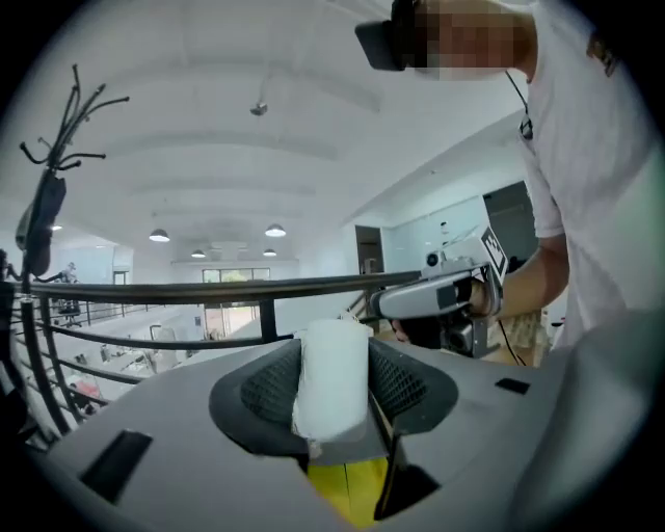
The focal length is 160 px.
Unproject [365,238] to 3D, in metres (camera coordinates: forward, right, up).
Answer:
(5.066, 1.058, 0.861)

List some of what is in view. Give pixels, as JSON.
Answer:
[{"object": "coat stand", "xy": [46, 208]}, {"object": "dark railing", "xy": [208, 291]}]

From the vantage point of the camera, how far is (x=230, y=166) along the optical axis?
3.452m

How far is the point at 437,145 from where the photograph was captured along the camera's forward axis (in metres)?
1.528

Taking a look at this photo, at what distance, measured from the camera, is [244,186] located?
442.1cm

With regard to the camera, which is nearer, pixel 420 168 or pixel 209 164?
pixel 420 168

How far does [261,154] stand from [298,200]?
2473 millimetres

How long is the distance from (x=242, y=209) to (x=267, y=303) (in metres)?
6.444

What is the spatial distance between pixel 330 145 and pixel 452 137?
9.522 ft

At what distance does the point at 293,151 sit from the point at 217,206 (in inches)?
151.02

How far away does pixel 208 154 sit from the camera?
9.208 ft

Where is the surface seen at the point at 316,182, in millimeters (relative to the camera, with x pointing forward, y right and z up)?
(4867, -556, 2746)

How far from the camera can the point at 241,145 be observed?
114.05 inches

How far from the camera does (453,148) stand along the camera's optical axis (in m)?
1.364

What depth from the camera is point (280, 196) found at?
533.8cm

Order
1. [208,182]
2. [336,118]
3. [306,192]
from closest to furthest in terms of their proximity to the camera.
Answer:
[336,118]
[208,182]
[306,192]

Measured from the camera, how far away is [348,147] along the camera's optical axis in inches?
134.79

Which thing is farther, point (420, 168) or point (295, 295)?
point (420, 168)
